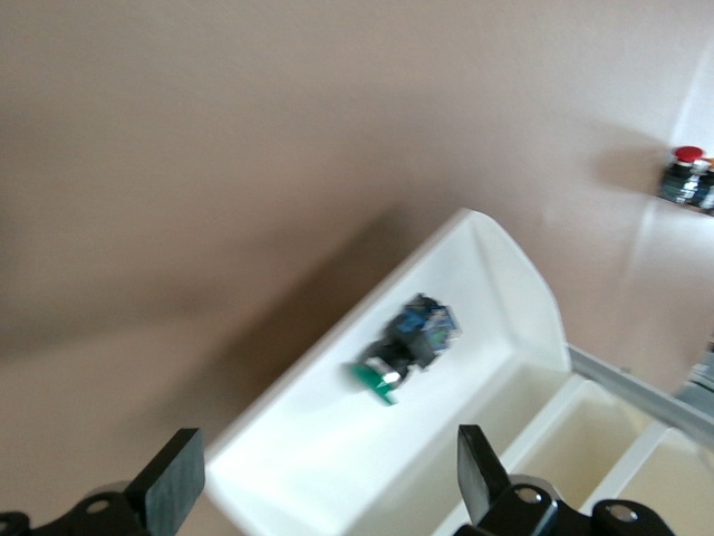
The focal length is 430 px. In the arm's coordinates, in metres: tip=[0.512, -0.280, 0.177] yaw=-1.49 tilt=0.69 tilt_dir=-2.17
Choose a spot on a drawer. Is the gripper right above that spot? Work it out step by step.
Drawer: at (314, 448)
Spot straight below the gripper: (198, 256)
Offset right in the image ~ 0.035 m
Offset up in the image ~ -0.135 m
Image right, in the arm's axes = (cos(yaw), sin(yaw)) = (cos(-1.49), sin(-1.49)) = (0.081, -0.997)
Image up, in the arm's axes = (-sin(yaw), cos(yaw)) = (0.997, 0.081)
Move = offset right * image right + offset up * image up = 0.035 * (0.081, -0.997) + (-0.135) * (0.997, 0.081) = (-0.132, -0.046) m
New position = tip + move = (0.512, -0.280) + (-0.132, -0.046) = (0.380, -0.326) m
Length of the move = sqrt((-0.132)**2 + (-0.046)**2) = 0.140 m
Lined up (within 0.02 m)? 0.140 >= 0.02, so no
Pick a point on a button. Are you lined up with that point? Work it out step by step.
Button: at (406, 347)
Spot straight below the gripper: (198, 256)
Offset right in the image ~ 0.113 m
Offset up in the image ~ -0.070 m
Image right, in the arm's axes = (cos(yaw), sin(yaw)) = (cos(-1.49), sin(-1.49)) = (0.081, -0.997)
Image up, in the arm's axes = (-sin(yaw), cos(yaw)) = (0.997, 0.081)
Move = offset right * image right + offset up * image up = 0.113 * (0.081, -0.997) + (-0.070) * (0.997, 0.081) = (-0.061, -0.118) m
New position = tip + move = (0.512, -0.280) + (-0.061, -0.118) = (0.451, -0.398) m
Length of the move = sqrt((-0.061)**2 + (-0.118)**2) = 0.133 m
Lined up (within 0.02 m)? 0.133 >= 0.02, so no
